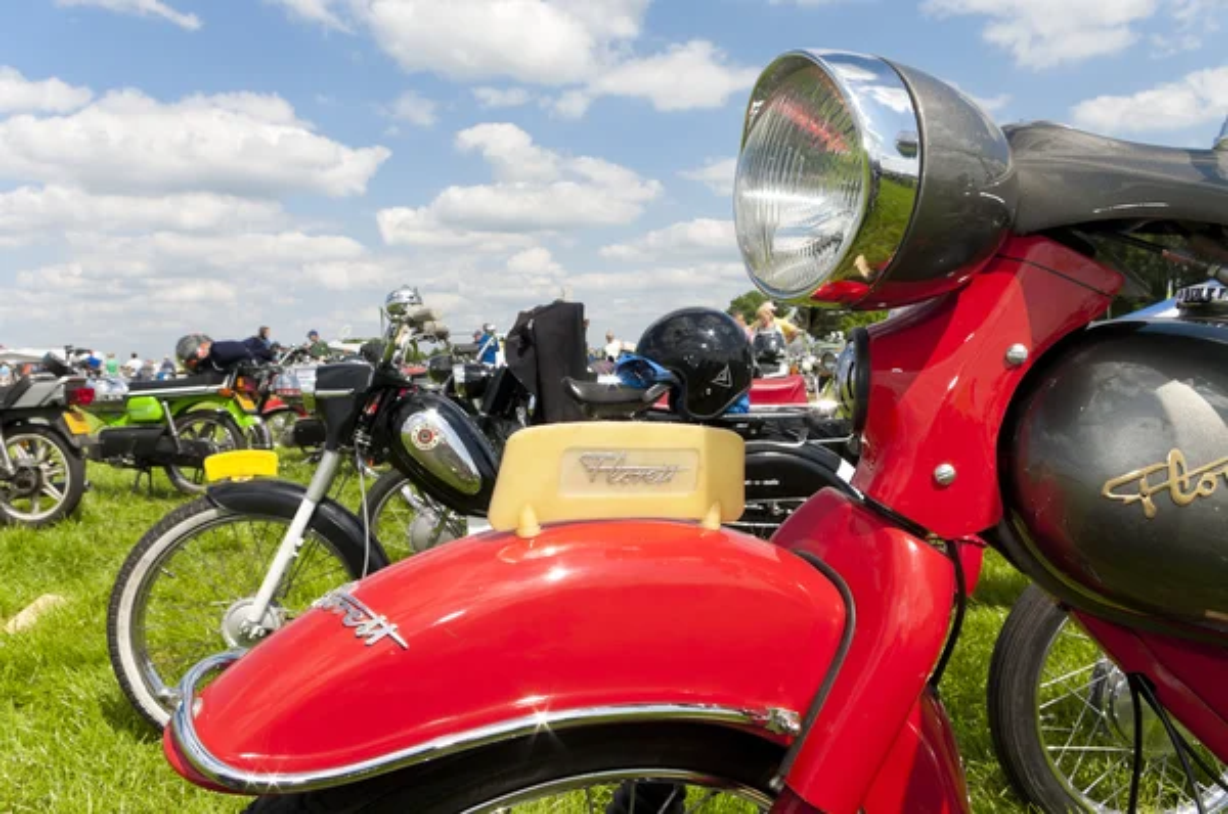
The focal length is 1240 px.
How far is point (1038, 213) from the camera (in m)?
1.241
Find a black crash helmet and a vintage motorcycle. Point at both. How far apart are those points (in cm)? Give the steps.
Black crash helmet: at (700, 358), depth ≈ 286.1 cm
Vintage motorcycle: at (420, 479), depth ≈ 259.6 cm
Difference across the image ≈ 66.1 cm
Depth difference = 286.1 - 259.6 = 26.5 cm
Straight-line distance = √(difference across the image² + depth difference²) = √(66.1² + 26.5²) = 71.2 cm
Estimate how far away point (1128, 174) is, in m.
1.236
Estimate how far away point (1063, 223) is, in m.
1.242
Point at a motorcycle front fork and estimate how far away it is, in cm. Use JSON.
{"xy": [291, 543], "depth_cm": 230.3}
